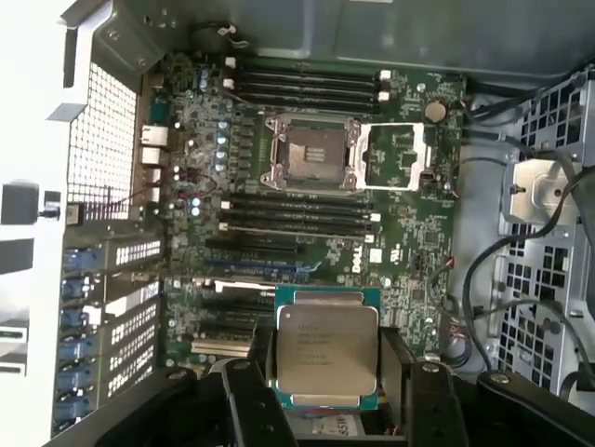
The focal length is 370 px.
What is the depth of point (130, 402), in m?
0.087
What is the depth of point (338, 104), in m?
0.358
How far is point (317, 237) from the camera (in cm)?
36.4
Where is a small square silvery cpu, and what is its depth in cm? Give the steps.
Location: (327, 325)
Edge pixels: (324, 406), (326, 287)
Size in pixels = sqrt((326 - 324)^2 + (406 - 287)^2) = 119 px
True size ≈ 5.1 cm
Depth = focal length * true size / size in pixels = 370 * 5.1 / 119 = 15.9 cm
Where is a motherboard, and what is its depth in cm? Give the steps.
Location: (309, 176)
Edge pixels: (163, 212), (452, 223)
Size in pixels = sqrt((452 - 163)^2 + (223 - 212)^2) = 289 px
True size ≈ 28.7 cm
Depth = focal length * true size / size in pixels = 370 * 28.7 / 289 = 36.7 cm
